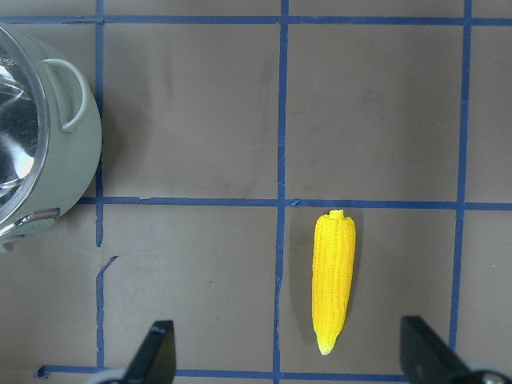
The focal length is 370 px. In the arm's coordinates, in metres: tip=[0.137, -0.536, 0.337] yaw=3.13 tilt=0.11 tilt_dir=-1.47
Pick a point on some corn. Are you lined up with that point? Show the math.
Corn: pixel (334, 230)
Going straight down, the gripper lands at: (272, 237)
Error right in the image ≈ 0.075 m
Error up in the image ≈ 0.013 m
Image right, in the arm's axes = (cos(yaw), sin(yaw)) = (cos(3.13), sin(3.13)) = (-1.000, 0.012)
Image up, in the arm's axes = (-sin(yaw), cos(yaw)) = (-0.012, -1.000)
Move = error right × image right + error up × image up = 0.075 × (-1.000, 0.012) + 0.013 × (-0.012, -1.000) = (-0.075, -0.012) m
Goal = tip + move = (0.137, -0.536) + (-0.075, -0.012) = (0.062, -0.548) m
Length of the move = √((-0.075)² + (-0.012)²) = 0.076 m
Lined up (within 0.02 m)? 0.076 ≥ 0.02, so no
